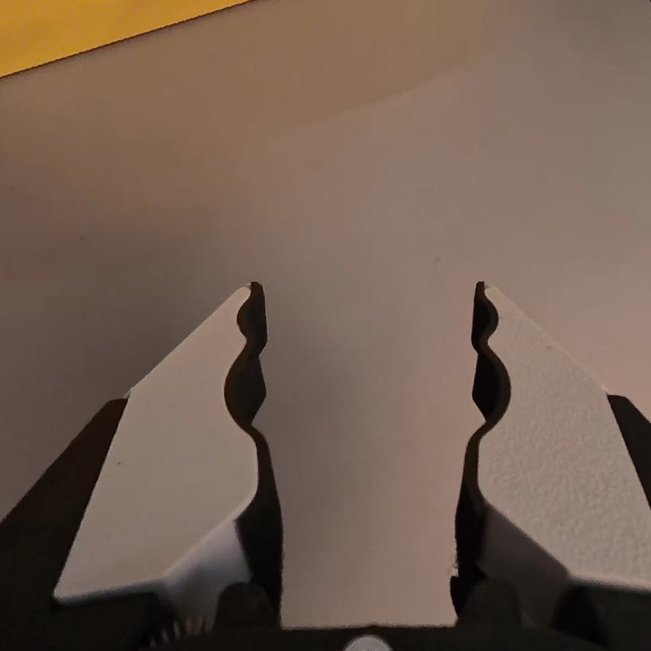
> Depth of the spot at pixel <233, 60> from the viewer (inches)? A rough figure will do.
9 in.
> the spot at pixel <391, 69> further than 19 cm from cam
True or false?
True.
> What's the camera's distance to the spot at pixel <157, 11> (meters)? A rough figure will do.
0.23 m.
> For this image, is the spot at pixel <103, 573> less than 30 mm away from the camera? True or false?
False.
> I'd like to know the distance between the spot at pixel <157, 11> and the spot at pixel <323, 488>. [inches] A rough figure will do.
9 in.
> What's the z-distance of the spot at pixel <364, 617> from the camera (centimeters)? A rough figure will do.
22 cm.
